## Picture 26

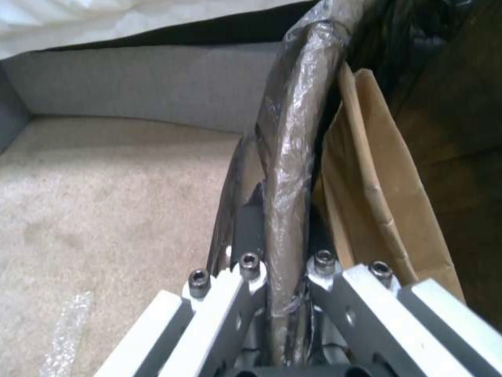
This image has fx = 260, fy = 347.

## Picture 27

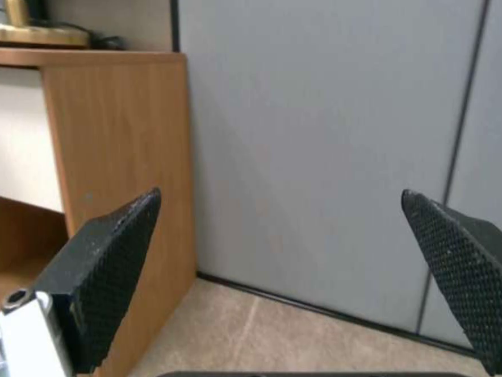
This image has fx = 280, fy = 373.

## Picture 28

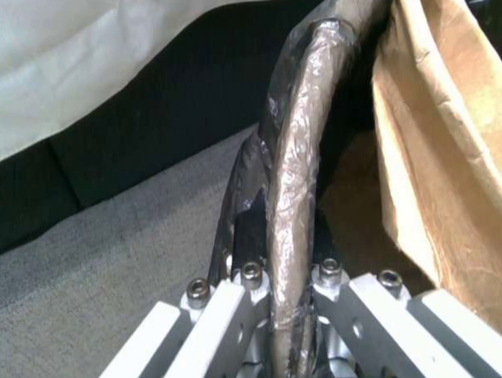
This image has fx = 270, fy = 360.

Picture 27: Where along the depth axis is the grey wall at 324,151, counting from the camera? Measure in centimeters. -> 51.5 centimeters
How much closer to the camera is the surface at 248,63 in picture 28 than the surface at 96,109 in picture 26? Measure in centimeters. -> 39.9 centimeters
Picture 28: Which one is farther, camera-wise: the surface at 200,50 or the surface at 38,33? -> the surface at 200,50
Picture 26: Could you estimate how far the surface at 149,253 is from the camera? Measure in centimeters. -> 42.3 centimeters
